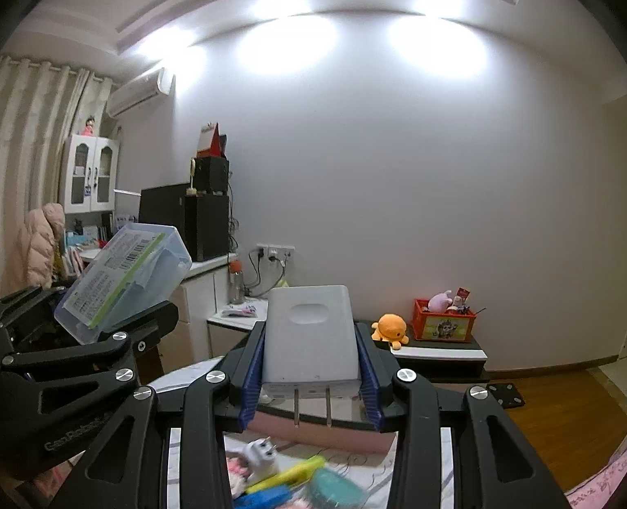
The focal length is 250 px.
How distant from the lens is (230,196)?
1511 millimetres

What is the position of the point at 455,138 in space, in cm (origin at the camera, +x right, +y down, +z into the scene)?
(82.5, -68.3, 118.4)

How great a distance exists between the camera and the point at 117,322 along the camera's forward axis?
93 millimetres

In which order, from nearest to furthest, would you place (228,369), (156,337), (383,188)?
1. (228,369)
2. (156,337)
3. (383,188)

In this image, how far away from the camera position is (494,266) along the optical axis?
1.228m

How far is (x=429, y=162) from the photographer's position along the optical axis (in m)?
1.243

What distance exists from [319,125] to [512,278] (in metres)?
1.505

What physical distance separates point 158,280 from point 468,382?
1.313m

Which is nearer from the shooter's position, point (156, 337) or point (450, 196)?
point (156, 337)

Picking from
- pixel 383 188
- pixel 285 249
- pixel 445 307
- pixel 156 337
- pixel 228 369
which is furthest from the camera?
pixel 285 249

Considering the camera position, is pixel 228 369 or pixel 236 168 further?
pixel 236 168

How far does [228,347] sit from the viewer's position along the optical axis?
4.022ft

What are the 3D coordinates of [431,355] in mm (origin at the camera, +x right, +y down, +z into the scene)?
(549, 458, 1008)

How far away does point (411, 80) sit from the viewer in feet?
3.872

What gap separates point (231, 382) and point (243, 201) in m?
1.530

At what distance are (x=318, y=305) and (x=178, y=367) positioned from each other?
1.416 metres

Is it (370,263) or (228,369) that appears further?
(370,263)

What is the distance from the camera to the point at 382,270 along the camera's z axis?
1379 mm

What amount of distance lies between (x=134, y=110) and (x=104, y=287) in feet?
8.550

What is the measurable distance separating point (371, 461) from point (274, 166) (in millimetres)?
1464

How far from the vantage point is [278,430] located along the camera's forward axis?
27.1cm

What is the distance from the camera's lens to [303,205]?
1.424 metres

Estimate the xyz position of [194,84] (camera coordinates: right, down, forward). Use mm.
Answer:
(-917, -1344, 1479)
